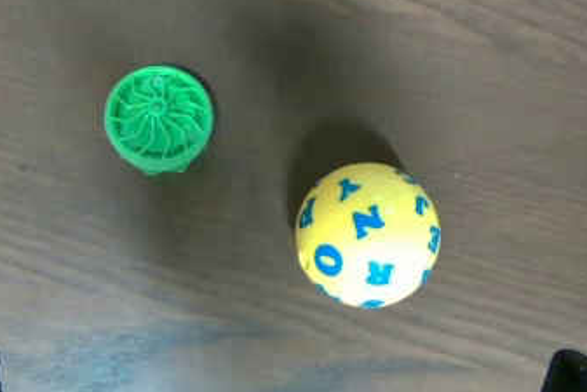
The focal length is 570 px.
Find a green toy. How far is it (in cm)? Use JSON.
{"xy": [157, 107], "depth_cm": 27.3}
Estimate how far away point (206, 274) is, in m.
0.28
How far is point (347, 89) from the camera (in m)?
0.31
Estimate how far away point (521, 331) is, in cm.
29.9
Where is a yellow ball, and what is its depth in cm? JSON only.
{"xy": [366, 225], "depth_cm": 23.5}
